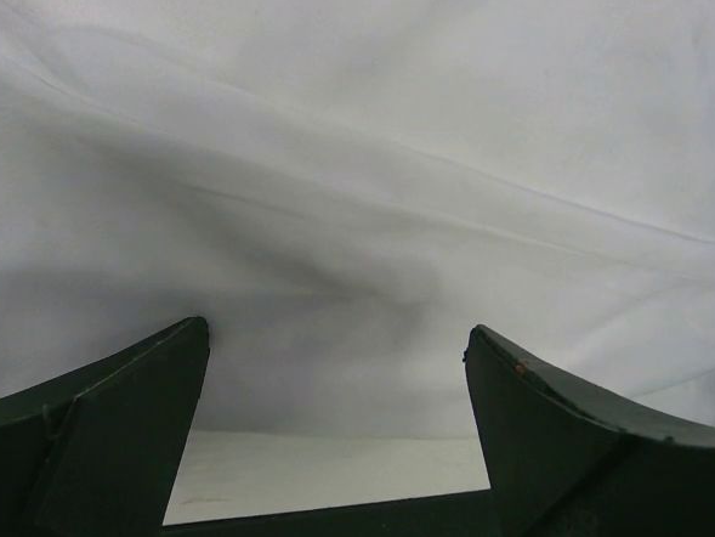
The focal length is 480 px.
Operator: Can you tell how far the surface at <367, 516> is from the camera? I need it in millimetres.
Robot: The surface at <367, 516> has a depth from the camera of 206 mm.
Operator: Depth difference? the surface at <403, 277> vs. the surface at <265, 75>. I need it in millimetres.
Robot: The camera's distance to the surface at <403, 277> is greater than its distance to the surface at <265, 75> by 40 mm.
Operator: Where along the depth axis is the surface at <265, 328>, counting from the camera? I need it in millimetres.
Robot: The camera is separated from the surface at <265, 328> by 159 mm.
Operator: If you measured straight from the surface at <367, 516> to the surface at <542, 97> with a ruler, what would you get? I need it in millimetres.
Robot: In the real scene, the surface at <367, 516> and the surface at <542, 97> are separated by 184 mm, point to point.
Operator: Of the surface at <600, 294> and the surface at <542, 97>, which lies nearer to the camera?
Robot: Comparing the surface at <600, 294> and the surface at <542, 97>, the smaller distance from the camera belongs to the surface at <542, 97>.
